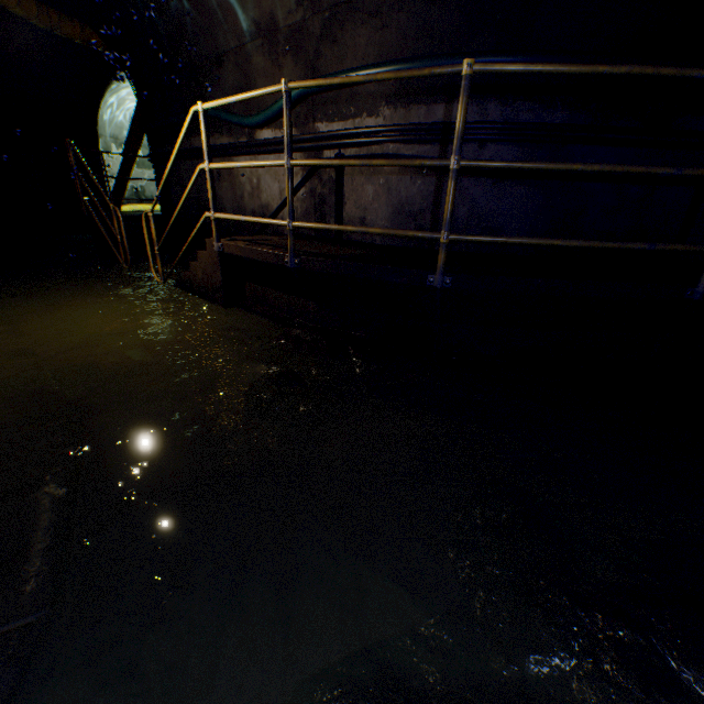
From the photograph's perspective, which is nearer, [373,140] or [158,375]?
[158,375]

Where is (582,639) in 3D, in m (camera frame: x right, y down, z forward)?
(0.77, 0.96, 1.17)

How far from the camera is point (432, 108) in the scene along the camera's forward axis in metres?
3.40

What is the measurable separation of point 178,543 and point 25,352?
268 centimetres

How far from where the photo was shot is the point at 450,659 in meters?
1.18

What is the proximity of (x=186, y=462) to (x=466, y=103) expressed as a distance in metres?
2.75

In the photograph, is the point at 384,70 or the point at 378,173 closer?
the point at 384,70

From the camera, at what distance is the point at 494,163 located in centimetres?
227

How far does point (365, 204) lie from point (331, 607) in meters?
3.85

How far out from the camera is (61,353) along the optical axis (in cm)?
337

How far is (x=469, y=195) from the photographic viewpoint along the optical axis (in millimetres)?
3559

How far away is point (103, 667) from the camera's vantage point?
46.3 inches

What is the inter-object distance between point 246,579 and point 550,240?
265 cm

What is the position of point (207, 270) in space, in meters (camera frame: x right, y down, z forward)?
(-1.71, -0.97, 4.17)

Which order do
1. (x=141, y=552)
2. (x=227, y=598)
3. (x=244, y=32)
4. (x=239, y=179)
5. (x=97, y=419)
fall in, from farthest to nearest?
(x=239, y=179), (x=244, y=32), (x=97, y=419), (x=141, y=552), (x=227, y=598)

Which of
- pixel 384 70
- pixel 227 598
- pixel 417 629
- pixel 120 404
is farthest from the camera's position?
pixel 384 70

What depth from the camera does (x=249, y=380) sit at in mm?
3035

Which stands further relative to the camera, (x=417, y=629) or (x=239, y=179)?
(x=239, y=179)

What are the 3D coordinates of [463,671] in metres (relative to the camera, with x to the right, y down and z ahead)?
(0.36, 1.03, 1.13)

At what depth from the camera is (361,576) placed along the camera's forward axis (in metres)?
1.49

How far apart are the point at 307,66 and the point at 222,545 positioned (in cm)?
482

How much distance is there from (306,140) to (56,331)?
11.9 feet

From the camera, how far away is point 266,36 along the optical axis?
4.25 metres
